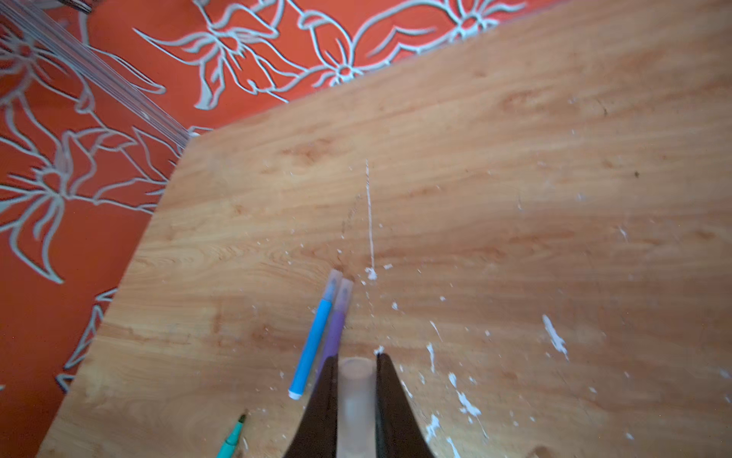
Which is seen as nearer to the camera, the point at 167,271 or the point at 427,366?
the point at 427,366

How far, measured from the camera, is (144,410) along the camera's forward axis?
1.175 ft

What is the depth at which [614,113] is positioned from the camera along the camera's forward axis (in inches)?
10.52

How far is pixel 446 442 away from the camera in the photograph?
0.693ft

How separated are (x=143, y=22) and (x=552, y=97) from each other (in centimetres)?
69.2

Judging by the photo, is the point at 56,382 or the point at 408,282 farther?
the point at 56,382

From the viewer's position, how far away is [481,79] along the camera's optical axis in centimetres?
36.2

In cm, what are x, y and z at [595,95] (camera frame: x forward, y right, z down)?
(28.4, 26.4, -13.1)

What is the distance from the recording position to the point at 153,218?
0.589 meters

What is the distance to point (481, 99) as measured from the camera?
34.7 cm

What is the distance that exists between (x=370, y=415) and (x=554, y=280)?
8.71 inches

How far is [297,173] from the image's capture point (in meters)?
0.443

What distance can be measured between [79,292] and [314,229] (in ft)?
1.720

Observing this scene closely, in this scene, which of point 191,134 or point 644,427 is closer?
point 644,427

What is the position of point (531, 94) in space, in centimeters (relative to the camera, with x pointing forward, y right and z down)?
(31.7, 21.6, -14.7)

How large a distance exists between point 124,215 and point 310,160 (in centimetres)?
48.7

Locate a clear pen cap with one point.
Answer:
(357,396)

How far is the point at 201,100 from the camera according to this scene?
2.028 ft
